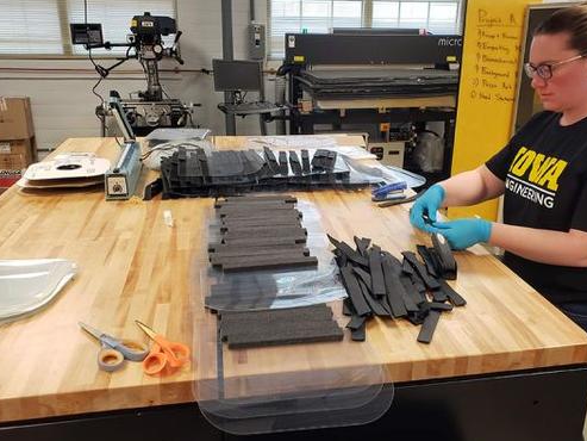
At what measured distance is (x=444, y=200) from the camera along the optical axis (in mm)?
1546

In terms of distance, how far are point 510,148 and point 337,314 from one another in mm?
824

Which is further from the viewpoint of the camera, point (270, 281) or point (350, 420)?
point (270, 281)

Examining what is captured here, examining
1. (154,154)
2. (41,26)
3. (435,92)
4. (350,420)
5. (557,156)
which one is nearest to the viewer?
(350,420)

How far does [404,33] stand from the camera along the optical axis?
4328 mm

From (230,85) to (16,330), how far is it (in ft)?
11.9

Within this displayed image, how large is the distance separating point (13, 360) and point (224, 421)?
0.36m

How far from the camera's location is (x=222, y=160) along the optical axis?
1.87 meters

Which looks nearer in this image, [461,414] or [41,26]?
[461,414]

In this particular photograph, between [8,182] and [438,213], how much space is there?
4147 millimetres

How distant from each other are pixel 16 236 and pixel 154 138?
985 millimetres

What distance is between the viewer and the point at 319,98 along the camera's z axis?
3822 mm

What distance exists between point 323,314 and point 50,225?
0.87m

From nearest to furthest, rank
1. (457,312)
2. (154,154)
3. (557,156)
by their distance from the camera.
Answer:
(457,312) → (557,156) → (154,154)

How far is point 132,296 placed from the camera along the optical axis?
109cm

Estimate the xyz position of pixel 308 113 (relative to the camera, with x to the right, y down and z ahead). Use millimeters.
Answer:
(116, -793, 3991)

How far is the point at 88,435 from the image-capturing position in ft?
2.81

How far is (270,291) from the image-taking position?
1.06 m

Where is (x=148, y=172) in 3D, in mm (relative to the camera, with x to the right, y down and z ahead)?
(-526, -175, 1962)

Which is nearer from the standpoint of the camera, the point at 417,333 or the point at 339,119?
the point at 417,333

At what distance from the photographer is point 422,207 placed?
4.80 feet

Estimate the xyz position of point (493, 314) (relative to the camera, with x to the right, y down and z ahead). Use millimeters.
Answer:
(380, 177, 1009)

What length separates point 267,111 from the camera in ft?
13.6
